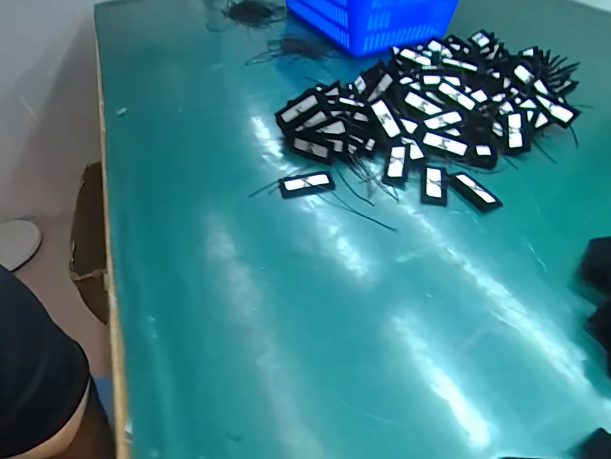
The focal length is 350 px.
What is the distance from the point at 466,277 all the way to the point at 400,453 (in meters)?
0.18

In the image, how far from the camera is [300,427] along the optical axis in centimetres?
27.6

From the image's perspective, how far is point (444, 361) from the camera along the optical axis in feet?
1.00

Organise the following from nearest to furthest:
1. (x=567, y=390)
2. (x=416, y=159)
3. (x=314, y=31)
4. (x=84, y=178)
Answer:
(x=567, y=390) < (x=416, y=159) < (x=314, y=31) < (x=84, y=178)

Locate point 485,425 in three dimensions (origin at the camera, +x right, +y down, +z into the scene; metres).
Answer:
(0.141, 0.154, 0.272)

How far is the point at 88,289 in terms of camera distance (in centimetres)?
75.2

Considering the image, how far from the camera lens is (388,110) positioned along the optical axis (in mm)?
514

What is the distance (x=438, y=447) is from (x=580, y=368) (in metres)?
0.15

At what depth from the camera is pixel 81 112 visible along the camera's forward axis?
1.26 meters

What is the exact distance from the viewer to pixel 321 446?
26.5 centimetres

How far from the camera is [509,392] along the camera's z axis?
0.29 meters

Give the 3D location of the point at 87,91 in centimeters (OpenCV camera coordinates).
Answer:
(-76.5, -48.3, 121.4)

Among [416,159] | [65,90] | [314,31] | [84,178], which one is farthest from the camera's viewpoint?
[65,90]

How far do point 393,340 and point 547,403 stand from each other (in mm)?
127

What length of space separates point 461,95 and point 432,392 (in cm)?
44.8

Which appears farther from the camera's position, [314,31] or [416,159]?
[314,31]

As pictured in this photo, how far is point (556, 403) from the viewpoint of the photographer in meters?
0.28

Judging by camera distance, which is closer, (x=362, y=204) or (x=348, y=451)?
(x=348, y=451)

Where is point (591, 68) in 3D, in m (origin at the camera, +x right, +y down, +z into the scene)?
(0.968, -0.545, 1.171)

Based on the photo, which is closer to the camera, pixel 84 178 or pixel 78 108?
pixel 84 178

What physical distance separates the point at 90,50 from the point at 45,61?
8.16 inches

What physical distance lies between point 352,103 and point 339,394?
0.43 m

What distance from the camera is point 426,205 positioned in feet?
1.45
